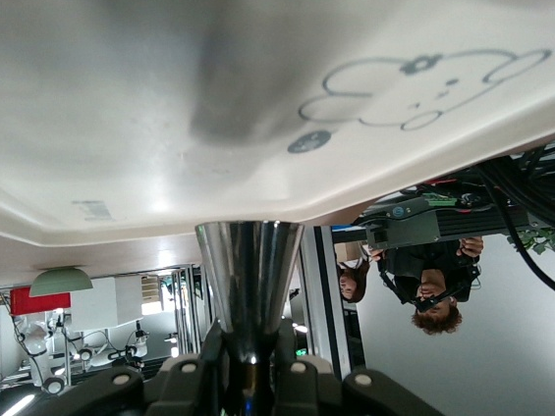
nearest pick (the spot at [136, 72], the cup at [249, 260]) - The spot at [136, 72].
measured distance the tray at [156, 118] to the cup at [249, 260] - 53 mm.
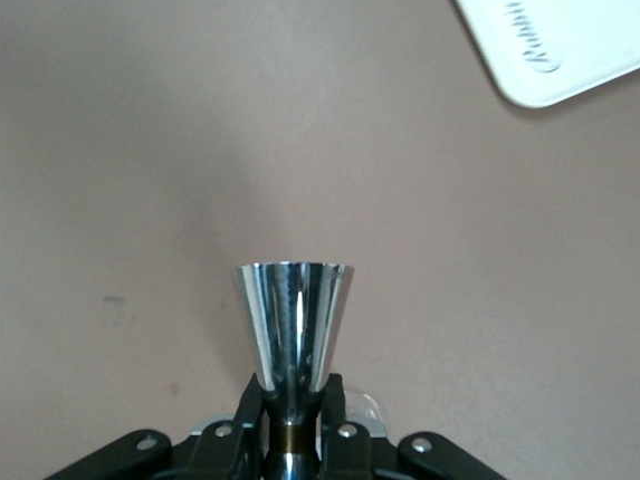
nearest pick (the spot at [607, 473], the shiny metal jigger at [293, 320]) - The shiny metal jigger at [293, 320].
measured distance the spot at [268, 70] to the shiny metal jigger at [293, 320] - 326 mm.
